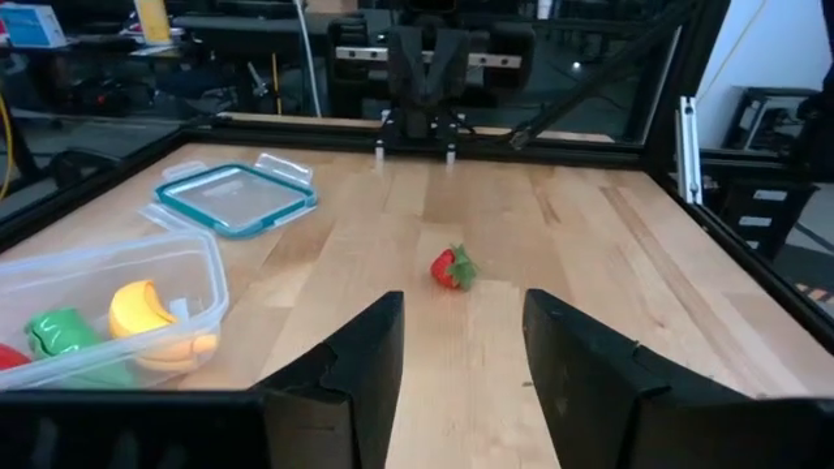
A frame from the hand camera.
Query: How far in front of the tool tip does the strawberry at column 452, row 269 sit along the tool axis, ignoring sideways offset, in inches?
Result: 9.2
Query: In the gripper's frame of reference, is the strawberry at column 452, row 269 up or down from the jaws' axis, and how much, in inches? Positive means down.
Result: 3.6
